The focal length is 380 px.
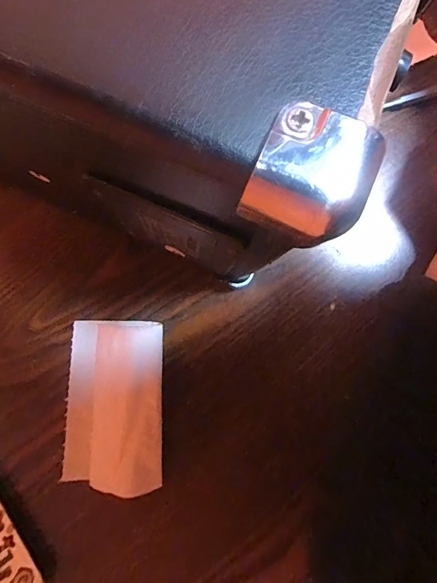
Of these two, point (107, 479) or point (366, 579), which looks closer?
point (366, 579)

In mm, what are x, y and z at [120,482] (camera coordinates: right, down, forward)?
(-64, 113, 275)

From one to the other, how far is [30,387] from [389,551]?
233mm

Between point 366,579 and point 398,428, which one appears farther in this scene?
point 398,428

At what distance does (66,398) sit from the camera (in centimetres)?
28.5

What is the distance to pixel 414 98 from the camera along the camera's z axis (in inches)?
11.46

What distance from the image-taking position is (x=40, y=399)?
28.4 centimetres

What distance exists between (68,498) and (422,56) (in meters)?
0.421

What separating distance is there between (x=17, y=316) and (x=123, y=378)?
0.091 m

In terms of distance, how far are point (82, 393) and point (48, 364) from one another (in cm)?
3.2

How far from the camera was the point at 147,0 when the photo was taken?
0.358 feet

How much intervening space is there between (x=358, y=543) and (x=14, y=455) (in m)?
0.212

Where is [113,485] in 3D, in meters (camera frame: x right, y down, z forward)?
(-0.069, 0.115, 0.276)

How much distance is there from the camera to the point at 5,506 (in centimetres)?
27.7

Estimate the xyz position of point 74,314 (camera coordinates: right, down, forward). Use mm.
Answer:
(-107, 12, 288)

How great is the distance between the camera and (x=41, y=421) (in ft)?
0.929

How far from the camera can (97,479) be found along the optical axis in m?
0.281

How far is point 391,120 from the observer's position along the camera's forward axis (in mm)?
299

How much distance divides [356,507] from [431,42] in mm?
349

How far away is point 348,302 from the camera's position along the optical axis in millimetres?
303
